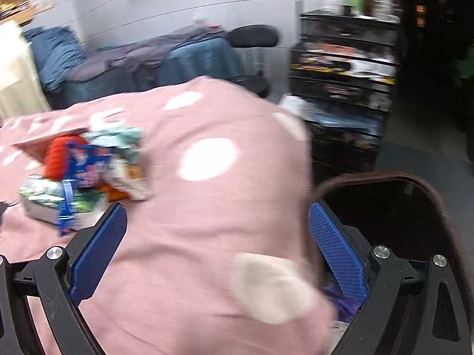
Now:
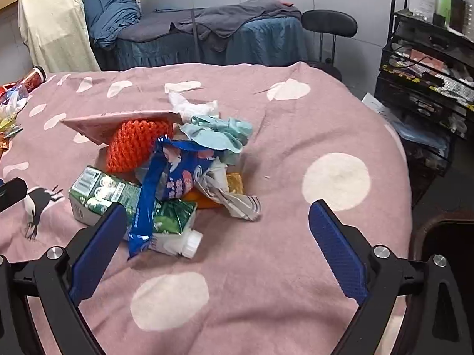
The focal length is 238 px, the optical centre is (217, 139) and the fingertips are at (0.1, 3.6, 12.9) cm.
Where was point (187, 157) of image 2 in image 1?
[88, 154]
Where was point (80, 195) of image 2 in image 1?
[25, 193]
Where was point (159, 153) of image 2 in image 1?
[71, 154]
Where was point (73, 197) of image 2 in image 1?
[21, 196]
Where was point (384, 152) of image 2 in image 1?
[258, 132]
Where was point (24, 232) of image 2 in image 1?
out of view
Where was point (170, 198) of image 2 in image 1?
[82, 186]
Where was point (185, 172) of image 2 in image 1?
[88, 166]
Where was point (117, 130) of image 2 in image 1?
[48, 146]
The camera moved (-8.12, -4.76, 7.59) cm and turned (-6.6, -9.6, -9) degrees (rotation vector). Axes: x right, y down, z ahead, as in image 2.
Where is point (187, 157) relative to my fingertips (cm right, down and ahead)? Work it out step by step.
In image 1: (88, 154)
Lens distortion: too large to triangulate
Estimated depth ≈ 19.9 cm
Right of the camera = (x − centre x) × depth / focal length = (187 − 217) × 19.9 / 238 = -2.5 cm
Down from the camera = (y − centre y) × depth / focal length = (157 − 139) × 19.9 / 238 = 1.5 cm
Offset = (right, down, depth) − fingertips = (-2.5, 1.5, 19.9) − (0.1, 3.6, 12.9) = (-2.6, -2.1, 7.0) cm
Would the fingertips close on that exact spot? no
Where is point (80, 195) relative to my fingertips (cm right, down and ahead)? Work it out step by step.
In image 1: (25, 193)
Lens distortion: large, but it has little effect on this depth
Without the rotation = (25, 193) rotated by (6.6, 9.6, 9) degrees = (82, 137)
Disparity in y = 137 − 195 = -58 px
Pixels from centre = 137 − 139 = -2 px
Depth = (focal length × move down − pixels from centre × move ahead) / disparity = (238 × (-4.76) − (-2) × 7.59) / (-58) = (-1132.88 − (-15.18)) / (-58) = -1117.7 / (-58) = 19.3 cm
Right of the camera ≈ -13.0 cm
Down from the camera ≈ 5.4 cm
Offset = (right, down, depth) − fingertips = (-13.0, 5.4, 19.3) − (0.1, 3.6, 12.9) = (-13.1, 1.8, 6.4) cm
Would the fingertips close on that exact spot? no
